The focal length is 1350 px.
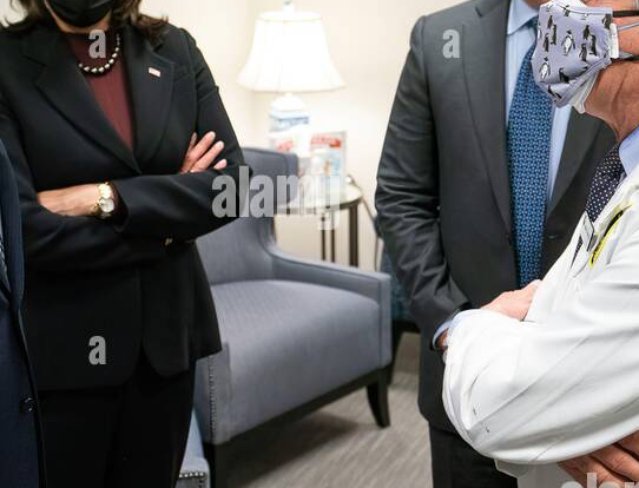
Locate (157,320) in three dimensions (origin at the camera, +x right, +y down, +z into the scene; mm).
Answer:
(-294, 138, 2438)

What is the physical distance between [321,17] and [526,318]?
14.2 feet

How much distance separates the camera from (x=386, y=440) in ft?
15.6

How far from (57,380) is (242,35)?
3925mm

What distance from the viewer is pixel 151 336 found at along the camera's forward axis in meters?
2.42

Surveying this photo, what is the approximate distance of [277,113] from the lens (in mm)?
5356

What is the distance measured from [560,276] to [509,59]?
75 centimetres

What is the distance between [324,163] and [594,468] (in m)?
3.85

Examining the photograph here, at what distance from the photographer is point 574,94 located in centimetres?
174

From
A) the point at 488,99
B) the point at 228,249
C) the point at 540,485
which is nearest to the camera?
the point at 540,485

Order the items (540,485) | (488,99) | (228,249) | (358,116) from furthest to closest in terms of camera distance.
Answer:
(358,116) → (228,249) → (488,99) → (540,485)

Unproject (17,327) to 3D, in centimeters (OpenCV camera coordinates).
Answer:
(-39, 11, 174)

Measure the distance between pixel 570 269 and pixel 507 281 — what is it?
2.00 ft

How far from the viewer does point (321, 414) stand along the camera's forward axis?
5022mm

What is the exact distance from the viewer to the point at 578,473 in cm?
160

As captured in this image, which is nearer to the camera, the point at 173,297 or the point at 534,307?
the point at 534,307

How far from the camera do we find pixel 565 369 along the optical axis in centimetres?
148

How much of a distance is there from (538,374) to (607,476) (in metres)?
0.16

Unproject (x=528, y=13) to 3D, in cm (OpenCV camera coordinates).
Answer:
(36, -40, 238)

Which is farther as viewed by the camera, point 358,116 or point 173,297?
point 358,116

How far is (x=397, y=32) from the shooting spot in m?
5.87

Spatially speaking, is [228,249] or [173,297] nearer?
[173,297]

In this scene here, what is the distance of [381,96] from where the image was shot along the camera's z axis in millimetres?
5962
